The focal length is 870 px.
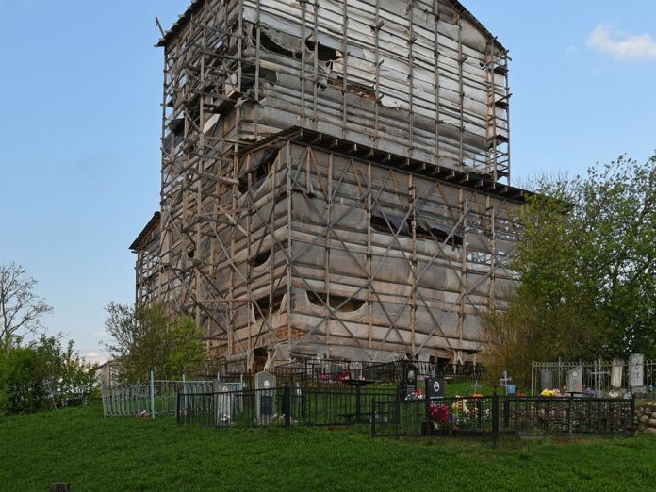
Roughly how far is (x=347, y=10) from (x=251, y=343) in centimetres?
2090

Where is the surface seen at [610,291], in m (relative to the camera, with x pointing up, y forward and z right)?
(-1.93, 36.86, 11.97)

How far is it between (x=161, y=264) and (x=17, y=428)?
69.9ft

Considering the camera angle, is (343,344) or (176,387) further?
(343,344)

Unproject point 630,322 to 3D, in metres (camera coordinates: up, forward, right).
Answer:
(-3.21, 36.35, 12.63)

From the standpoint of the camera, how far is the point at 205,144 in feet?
159

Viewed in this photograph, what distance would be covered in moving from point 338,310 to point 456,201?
10.7 meters

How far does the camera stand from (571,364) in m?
31.3

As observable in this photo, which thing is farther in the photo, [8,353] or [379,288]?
[379,288]

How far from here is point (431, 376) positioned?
23636mm

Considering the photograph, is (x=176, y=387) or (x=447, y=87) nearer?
(x=176, y=387)

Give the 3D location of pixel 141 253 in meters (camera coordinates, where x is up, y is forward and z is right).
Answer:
(-0.46, 58.76, -12.46)

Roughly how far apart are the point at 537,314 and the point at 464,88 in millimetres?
23224

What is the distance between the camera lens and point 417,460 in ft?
59.2

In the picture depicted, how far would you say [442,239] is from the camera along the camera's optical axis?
47434mm

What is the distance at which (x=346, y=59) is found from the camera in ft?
163

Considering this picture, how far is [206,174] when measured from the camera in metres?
46.0

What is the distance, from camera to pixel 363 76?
50404 millimetres

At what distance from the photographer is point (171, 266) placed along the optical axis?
161 ft

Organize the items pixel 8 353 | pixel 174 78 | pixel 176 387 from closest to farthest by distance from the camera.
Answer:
pixel 176 387
pixel 8 353
pixel 174 78

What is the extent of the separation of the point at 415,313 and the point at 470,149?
14.1 m

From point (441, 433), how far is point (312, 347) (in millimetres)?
20588

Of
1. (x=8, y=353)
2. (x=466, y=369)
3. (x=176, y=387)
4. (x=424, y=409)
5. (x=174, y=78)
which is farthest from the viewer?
(x=174, y=78)
